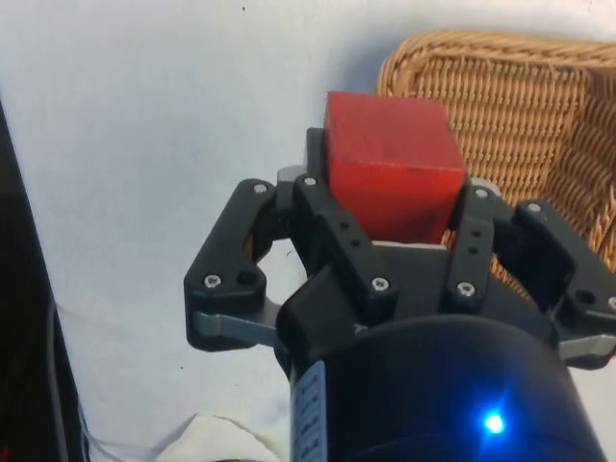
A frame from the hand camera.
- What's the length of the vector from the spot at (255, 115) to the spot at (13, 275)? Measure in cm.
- About 91.7 centimetres.
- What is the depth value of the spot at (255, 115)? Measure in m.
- Close to 0.454 metres.
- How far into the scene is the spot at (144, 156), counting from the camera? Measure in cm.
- Looks like 47.7 centimetres.
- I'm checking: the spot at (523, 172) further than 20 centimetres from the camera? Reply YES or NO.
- YES
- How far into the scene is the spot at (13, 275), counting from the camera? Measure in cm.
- It's 117.2 centimetres away.
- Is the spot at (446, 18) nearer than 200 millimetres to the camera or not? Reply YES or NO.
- NO
